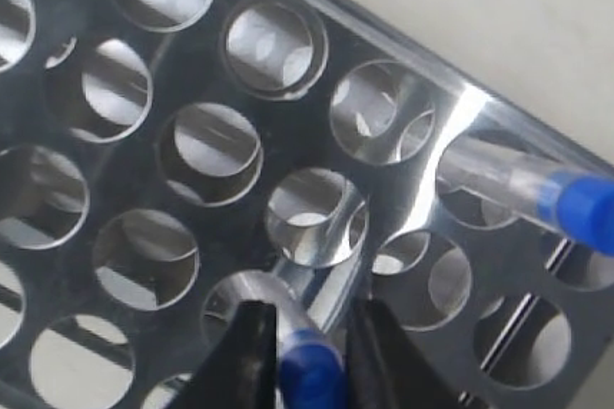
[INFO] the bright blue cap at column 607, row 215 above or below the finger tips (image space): above
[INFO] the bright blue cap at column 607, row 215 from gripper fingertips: 5.3 centimetres
